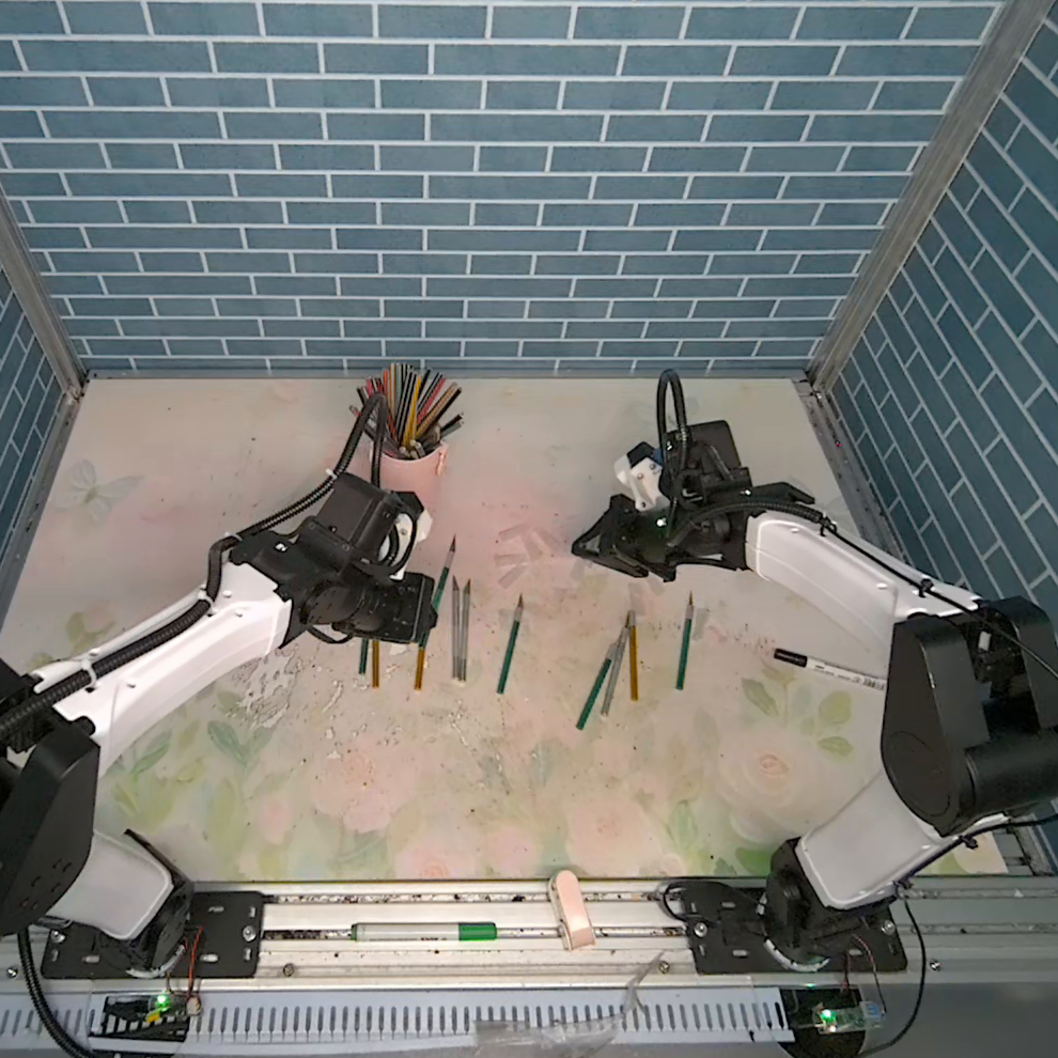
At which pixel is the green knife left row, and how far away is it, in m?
(508, 672), 0.925 m
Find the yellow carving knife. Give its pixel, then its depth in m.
(629, 622), 0.967 m
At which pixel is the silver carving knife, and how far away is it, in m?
(610, 672), 0.925 m
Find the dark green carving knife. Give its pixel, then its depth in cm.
(602, 672), 92.5 cm
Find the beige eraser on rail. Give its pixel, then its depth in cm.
(576, 917), 73.9 cm
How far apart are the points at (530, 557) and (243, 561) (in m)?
0.519
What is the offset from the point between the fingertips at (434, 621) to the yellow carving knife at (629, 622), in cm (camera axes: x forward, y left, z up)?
13.0, -24.3, -3.0
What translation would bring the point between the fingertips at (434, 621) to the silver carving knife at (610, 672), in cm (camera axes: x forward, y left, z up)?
8.8, -20.9, -8.0
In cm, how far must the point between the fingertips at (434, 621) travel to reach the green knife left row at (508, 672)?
14.9
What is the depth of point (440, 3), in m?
0.849
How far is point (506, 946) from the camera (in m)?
0.748
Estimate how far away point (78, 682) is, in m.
0.468
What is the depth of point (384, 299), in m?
1.163
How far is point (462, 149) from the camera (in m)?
0.982
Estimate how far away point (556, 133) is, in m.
0.962
